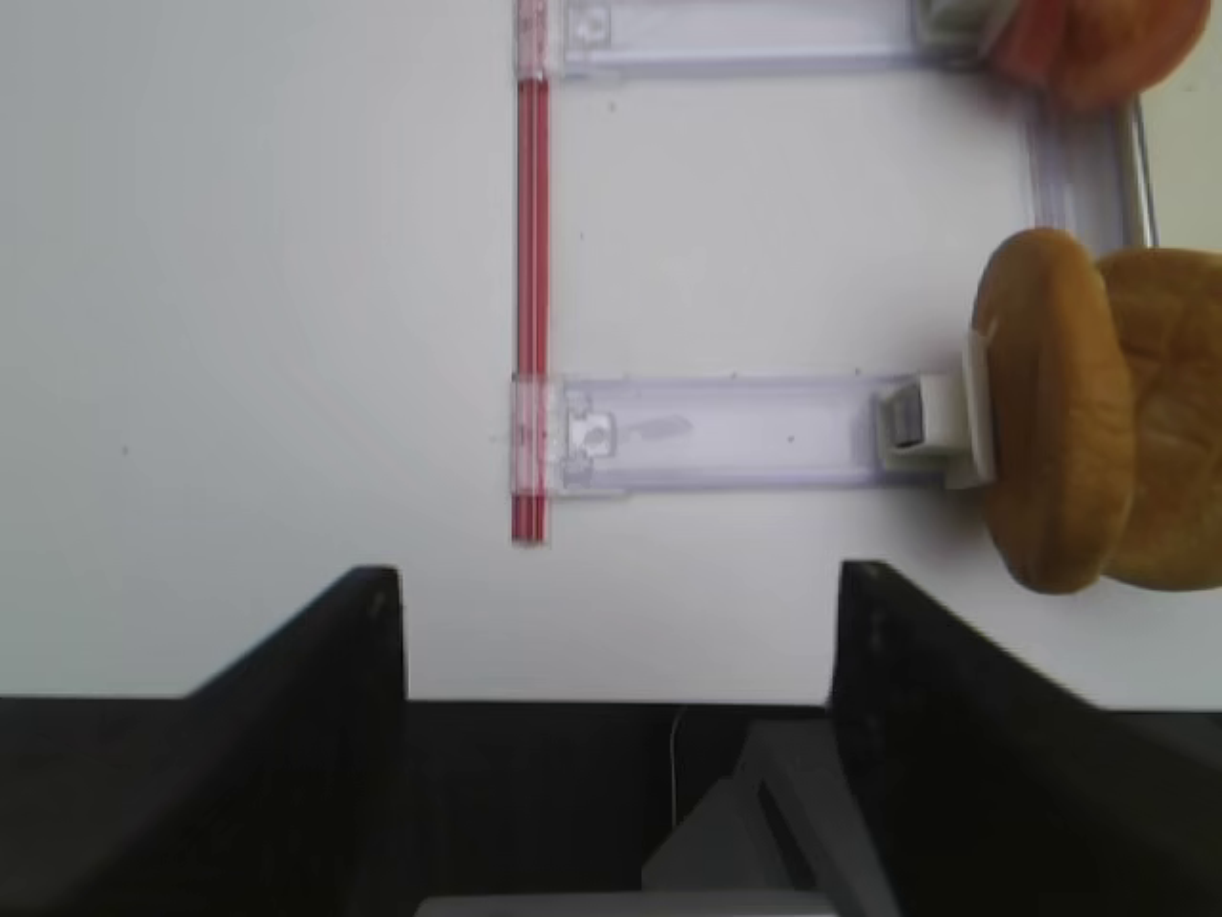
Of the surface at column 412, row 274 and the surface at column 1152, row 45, the surface at column 412, row 274 is lower.
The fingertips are 16.7 cm off the tabletop.
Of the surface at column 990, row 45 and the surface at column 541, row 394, the surface at column 541, row 394 is lower.
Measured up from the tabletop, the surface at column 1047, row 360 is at 8.6 cm.
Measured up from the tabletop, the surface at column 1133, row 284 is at 5.0 cm.
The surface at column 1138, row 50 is 4.7 cm above the tabletop.
